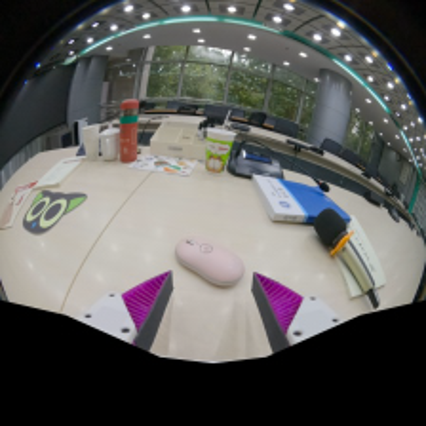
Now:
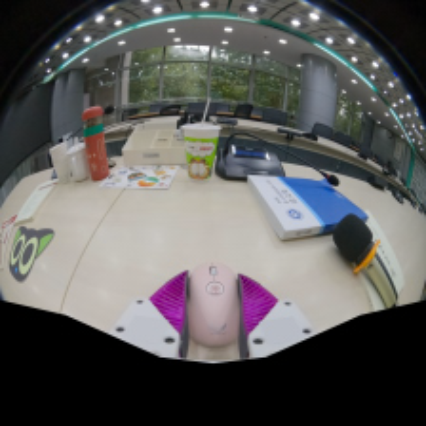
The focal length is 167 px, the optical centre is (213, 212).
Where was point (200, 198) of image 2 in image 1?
[214, 186]
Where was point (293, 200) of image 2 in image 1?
[286, 196]
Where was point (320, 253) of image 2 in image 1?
[303, 237]
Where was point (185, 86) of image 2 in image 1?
[203, 87]
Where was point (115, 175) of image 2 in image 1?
[142, 160]
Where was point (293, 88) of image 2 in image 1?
[309, 101]
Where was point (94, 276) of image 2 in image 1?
[128, 227]
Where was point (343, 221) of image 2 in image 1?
[322, 213]
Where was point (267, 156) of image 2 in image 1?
[271, 162]
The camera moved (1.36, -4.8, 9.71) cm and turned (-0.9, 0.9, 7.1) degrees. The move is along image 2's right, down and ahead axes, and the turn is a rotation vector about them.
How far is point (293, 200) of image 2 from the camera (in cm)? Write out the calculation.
Match in image 1: (286, 196)
Lens distortion: too large to triangulate
Depth by eye ≈ 31.9 cm
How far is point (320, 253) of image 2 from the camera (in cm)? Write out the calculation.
Match in image 1: (303, 237)
Lens distortion: too large to triangulate
Depth by eye ≈ 23.9 cm
